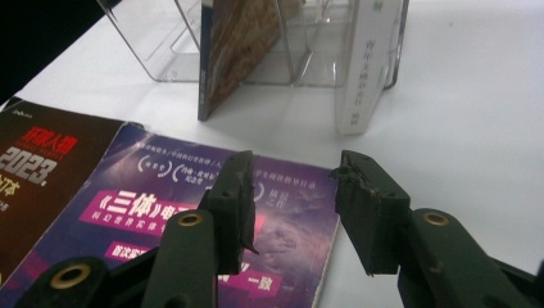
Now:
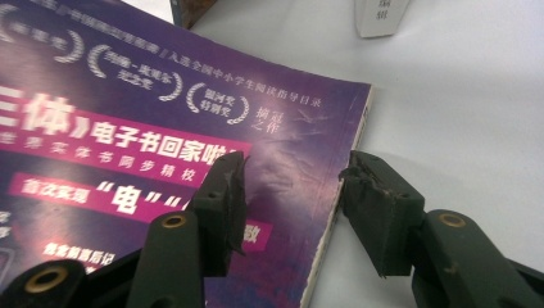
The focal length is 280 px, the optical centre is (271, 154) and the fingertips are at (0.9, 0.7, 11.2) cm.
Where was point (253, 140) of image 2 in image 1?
[266, 214]
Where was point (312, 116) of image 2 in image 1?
[309, 195]
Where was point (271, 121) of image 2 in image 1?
[279, 199]
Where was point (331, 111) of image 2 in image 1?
[323, 191]
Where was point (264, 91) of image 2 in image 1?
[275, 179]
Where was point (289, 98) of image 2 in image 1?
[292, 182]
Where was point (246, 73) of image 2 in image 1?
[263, 167]
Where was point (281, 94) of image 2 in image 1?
[287, 180]
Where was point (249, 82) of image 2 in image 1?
[265, 173]
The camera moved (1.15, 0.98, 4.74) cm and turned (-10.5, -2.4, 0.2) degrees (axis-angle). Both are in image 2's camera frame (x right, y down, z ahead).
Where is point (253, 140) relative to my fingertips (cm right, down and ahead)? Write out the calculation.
Match in image 1: (266, 214)
Lens distortion: small
With the camera's turn undone = (266, 214) rotated by (10.5, 2.4, -0.2) degrees = (278, 162)
Disparity in x = 278 - 253 = 25 px
Pixels from centre = 278 - 271 = 7 px
Depth = (focal length * move right - pixels from centre * move ahead) / disparity = (280 * 1.15 - 7 * 4.74) / 25 = (322 - 33.18) / 25 = 288.82 / 25 = 11.6 cm
Right of the camera = (x - centre x) * depth / focal length = (253 - 271) * 11.6 / 280 = -0.7 cm
Down from the camera = (y - centre y) * depth / focal length = (140 - 154) * 11.6 / 280 = -0.6 cm
Offset = (right, down, depth) - fingertips = (-0.7, -0.6, 11.6) - (0.9, 0.7, 11.2) = (-1.6, -1.3, 0.4) cm
Between the fingers? maybe
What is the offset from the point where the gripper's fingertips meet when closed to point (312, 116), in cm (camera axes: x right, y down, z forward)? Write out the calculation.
Match in image 1: (309, 195)
Lens distortion: small
With the camera's turn undone = (309, 195) rotated by (10.5, 2.4, -0.2) degrees = (321, 143)
Disparity in y = 143 - 116 = 27 px
Pixels from centre = 143 - 154 = -11 px
Depth = (focal length * move down - pixels from centre * move ahead) / disparity = (280 * 0.98 - (-11) * 4.74) / 27 = (274.4 - (-52.14)) / 27 = 326.54 / 27 = 12.1 cm
Right of the camera = (x - centre x) * depth / focal length = (312 - 271) * 12.1 / 280 = 1.8 cm
Down from the camera = (y - centre y) * depth / focal length = (116 - 154) * 12.1 / 280 = -1.6 cm
Offset = (right, down, depth) - fingertips = (1.8, -1.6, 12.1) - (0.9, 0.7, 11.2) = (0.9, -2.3, 0.9) cm
Between the fingers? no
